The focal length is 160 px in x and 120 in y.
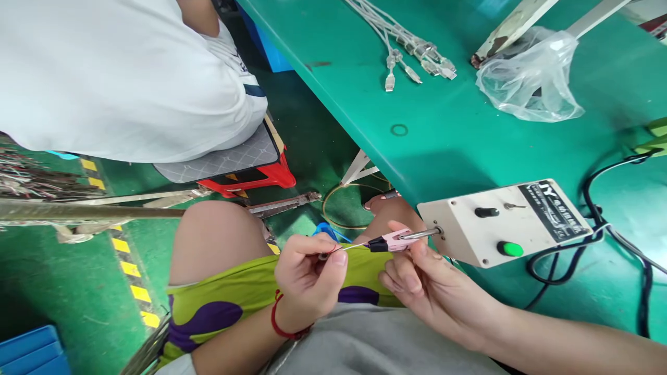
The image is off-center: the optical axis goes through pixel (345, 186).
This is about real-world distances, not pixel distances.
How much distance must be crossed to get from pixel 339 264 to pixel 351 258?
0.29 m

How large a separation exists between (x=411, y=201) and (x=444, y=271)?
0.11 metres

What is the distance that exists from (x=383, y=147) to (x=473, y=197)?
148mm

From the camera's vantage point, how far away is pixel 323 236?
17.4 centimetres

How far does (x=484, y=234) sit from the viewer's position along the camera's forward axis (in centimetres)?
16.6

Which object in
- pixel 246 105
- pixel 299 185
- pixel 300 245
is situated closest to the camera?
pixel 300 245

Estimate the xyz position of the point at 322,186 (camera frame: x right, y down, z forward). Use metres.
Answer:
(-0.149, 0.004, 1.037)

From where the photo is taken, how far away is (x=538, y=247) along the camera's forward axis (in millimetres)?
171

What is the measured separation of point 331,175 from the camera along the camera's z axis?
1073 mm

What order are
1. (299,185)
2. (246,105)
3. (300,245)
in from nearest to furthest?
(300,245) < (246,105) < (299,185)

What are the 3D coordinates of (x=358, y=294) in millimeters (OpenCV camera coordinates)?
(26, 290, 330)

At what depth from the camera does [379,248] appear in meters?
0.17

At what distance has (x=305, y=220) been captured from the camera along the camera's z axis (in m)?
0.96

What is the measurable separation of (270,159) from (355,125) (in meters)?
0.36

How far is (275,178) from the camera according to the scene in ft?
2.78

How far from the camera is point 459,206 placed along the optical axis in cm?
17.2

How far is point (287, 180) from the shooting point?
0.92m

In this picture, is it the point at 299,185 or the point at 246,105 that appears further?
the point at 299,185

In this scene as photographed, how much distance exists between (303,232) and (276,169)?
0.49 meters

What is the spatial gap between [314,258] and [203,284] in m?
0.23

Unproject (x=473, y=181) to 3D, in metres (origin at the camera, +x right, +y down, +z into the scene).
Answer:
(0.204, -0.010, 0.261)
